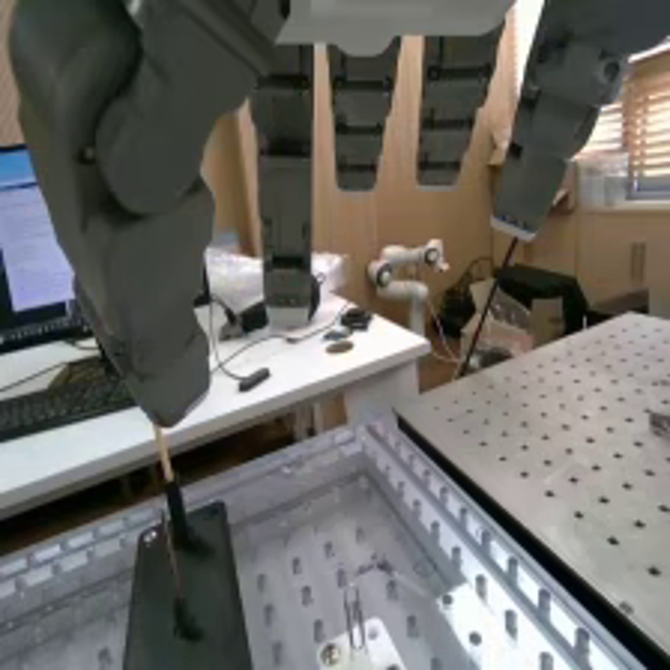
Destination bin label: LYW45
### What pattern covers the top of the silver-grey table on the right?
Rows of small dark holes

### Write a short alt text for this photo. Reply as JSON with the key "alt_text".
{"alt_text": "A dark robotic hand reaches over a clear plastic crate, with a white desk and a small white robot arm in the background."}

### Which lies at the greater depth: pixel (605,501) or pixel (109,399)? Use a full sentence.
Between pixel (605,501) and pixel (109,399), the greater distance from the camera belongs to pixel (109,399).

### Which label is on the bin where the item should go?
The item should go in the bin labelled LYW45.

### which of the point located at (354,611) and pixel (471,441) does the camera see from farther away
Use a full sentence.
Comparing the point located at (354,611) with pixel (471,441), the object at greater depth is pixel (471,441).

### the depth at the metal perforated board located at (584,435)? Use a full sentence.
Measured from the camera, the metal perforated board located at (584,435) is 36.8 centimeters away.

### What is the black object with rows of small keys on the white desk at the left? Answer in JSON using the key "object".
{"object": "keyboard"}

